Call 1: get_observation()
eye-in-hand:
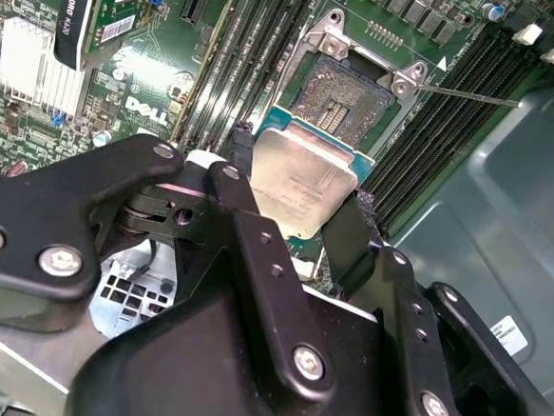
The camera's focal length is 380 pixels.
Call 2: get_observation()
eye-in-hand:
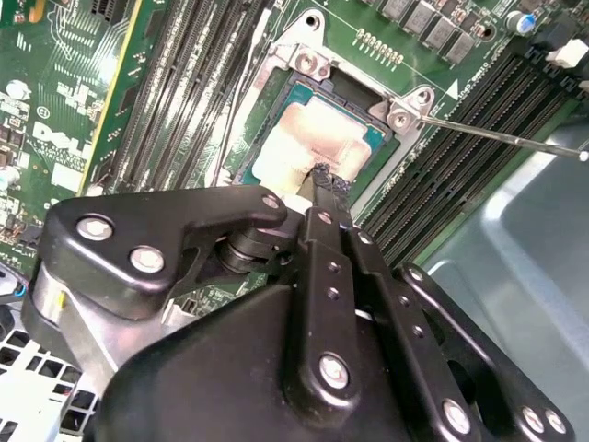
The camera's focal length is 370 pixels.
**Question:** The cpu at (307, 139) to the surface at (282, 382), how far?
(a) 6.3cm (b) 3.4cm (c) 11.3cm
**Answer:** c

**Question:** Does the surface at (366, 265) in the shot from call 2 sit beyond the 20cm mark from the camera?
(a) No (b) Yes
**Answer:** a

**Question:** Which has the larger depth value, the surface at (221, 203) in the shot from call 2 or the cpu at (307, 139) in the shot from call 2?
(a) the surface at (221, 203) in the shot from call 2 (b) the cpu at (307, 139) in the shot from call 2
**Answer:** b

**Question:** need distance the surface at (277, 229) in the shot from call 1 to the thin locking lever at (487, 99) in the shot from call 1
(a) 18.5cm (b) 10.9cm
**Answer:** a

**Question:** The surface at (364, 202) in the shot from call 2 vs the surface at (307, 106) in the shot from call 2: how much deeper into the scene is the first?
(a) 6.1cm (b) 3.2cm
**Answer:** b

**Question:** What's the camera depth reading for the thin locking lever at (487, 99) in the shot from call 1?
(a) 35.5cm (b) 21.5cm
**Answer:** b

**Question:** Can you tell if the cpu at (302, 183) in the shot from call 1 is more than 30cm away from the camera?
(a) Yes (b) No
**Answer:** b

